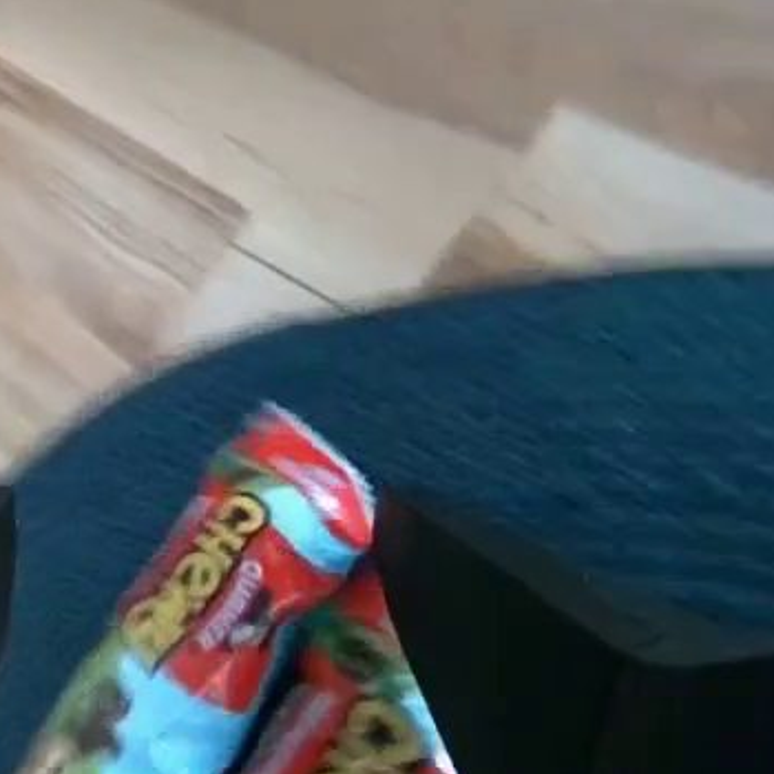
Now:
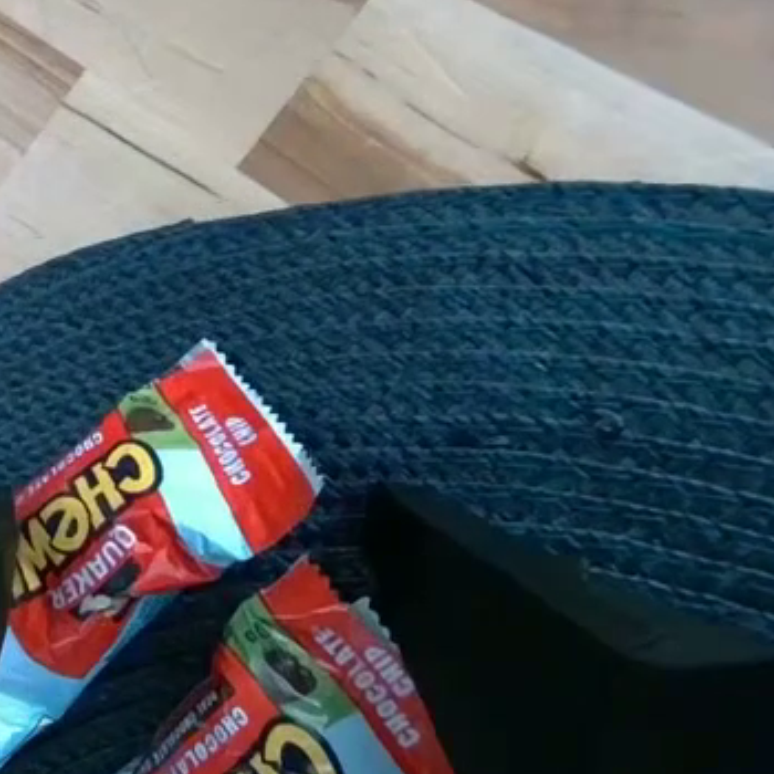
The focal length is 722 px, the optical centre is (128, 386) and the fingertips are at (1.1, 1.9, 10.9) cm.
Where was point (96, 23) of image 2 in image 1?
[261, 171]
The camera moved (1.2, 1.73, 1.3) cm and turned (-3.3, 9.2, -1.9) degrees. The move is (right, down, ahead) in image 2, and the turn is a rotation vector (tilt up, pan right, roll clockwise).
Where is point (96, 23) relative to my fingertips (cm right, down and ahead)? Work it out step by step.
Same point in image 1: (261, 171)
Lens distortion: small
Corrected for the turn = (261, 171) rotated by (3.3, -9.2, 1.9) degrees = (153, 132)
Disparity in y = 132 − 23 = 109 px
Pixels from centre = 132 − 386 = -254 px
Depth = (focal length × move down − pixels from centre × move ahead) / disparity = (722 × 1.73 − (-254) × 1.3) / 109 = (1249.06 − (-330.2)) / 109 = 1579.26 / 109 = 14.5 cm
Right of the camera = (x − centre x) × depth / focal length = (96 − 128) × 14.5 / 722 = -0.6 cm
Down from the camera = (y − centre y) × depth / focal length = (23 − 386) × 14.5 / 722 = -7.3 cm
Offset = (right, down, depth) − fingertips = (-0.6, -7.3, 14.5) − (1.1, 1.9, 10.9) = (-1.7, -9.2, 3.6) cm
Between the fingers? no
